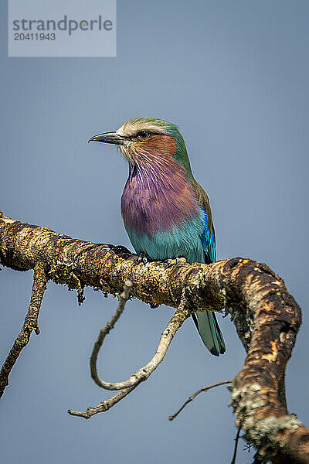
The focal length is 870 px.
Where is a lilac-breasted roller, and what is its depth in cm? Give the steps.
Pixel: (166, 203)
Opposite edges: (136, 117), (219, 352)
Size in the image = √((219 − 136)² + (352 − 117)²) = 249 px
True size ≈ 27.0 cm
Depth = focal length × true size ÷ size in the image = 870 × 27.0 ÷ 249 = 94.3 cm
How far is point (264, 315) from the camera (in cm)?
63.8
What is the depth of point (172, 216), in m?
0.930
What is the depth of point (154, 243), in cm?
92.2
